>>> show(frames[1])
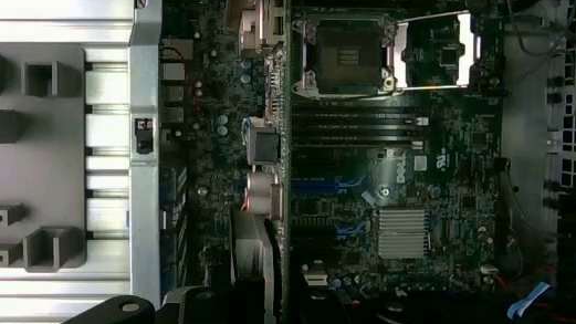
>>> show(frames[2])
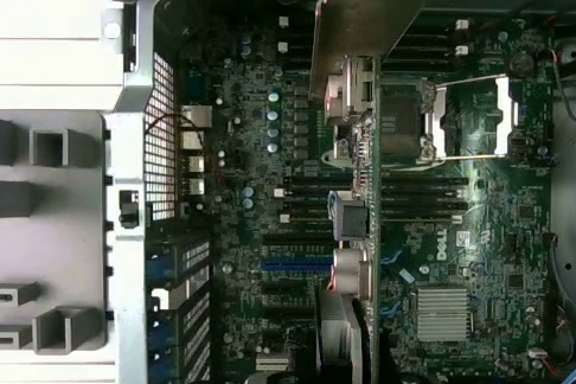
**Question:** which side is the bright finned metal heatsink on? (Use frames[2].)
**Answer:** Right.

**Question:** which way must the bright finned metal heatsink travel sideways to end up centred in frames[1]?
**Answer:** Left.

